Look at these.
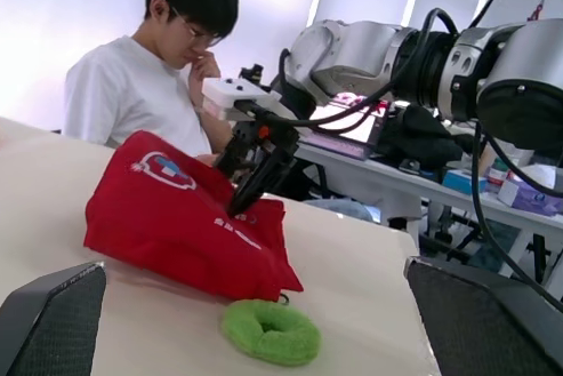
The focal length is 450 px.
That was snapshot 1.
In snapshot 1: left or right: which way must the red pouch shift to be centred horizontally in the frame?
right
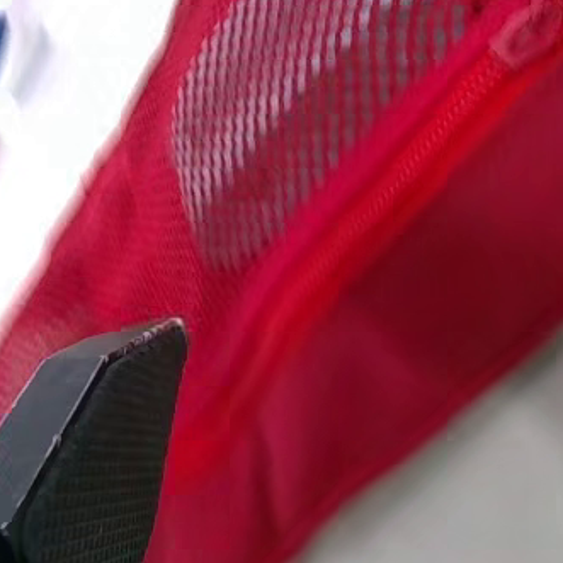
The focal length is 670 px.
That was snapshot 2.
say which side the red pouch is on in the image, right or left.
right
